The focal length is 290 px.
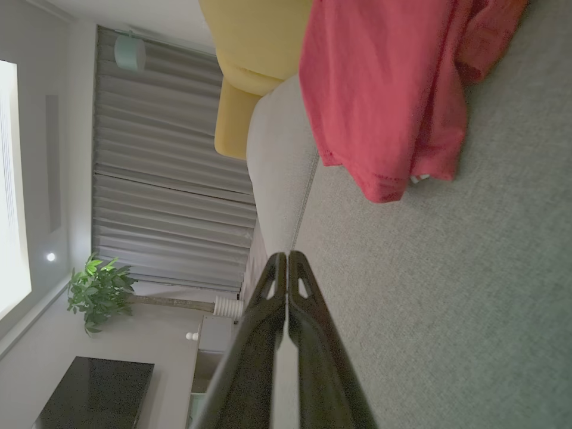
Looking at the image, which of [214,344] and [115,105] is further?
[115,105]

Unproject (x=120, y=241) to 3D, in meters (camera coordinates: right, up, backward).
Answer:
(-2.191, -0.350, -3.833)

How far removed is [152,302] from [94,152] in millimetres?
1898

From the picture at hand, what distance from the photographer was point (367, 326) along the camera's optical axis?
20.1 centimetres

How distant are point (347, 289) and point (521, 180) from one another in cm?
14.3

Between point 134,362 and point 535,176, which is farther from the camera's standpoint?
point 134,362

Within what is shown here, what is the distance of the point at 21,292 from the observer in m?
2.941

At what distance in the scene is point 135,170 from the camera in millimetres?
3600

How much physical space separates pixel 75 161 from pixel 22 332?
1923 millimetres

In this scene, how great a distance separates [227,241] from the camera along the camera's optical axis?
4.049 meters

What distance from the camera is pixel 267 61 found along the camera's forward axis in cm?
111.9

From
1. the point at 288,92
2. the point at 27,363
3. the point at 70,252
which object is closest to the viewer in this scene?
the point at 288,92

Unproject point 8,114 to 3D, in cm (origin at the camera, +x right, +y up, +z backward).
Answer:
(-236.4, 85.9, -246.2)

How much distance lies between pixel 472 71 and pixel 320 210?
0.212m

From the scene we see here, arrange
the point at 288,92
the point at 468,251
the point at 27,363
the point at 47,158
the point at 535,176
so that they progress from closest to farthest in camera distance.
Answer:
1. the point at 535,176
2. the point at 468,251
3. the point at 288,92
4. the point at 27,363
5. the point at 47,158

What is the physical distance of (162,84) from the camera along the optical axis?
337.5 cm

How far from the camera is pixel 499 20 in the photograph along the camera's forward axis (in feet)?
0.432

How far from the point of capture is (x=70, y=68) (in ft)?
10.298

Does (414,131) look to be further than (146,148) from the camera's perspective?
No

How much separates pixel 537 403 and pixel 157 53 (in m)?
3.947

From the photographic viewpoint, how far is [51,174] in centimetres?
320.0

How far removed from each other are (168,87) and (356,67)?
370.8cm

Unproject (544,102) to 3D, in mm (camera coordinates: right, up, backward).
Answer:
(106, 46, -121)
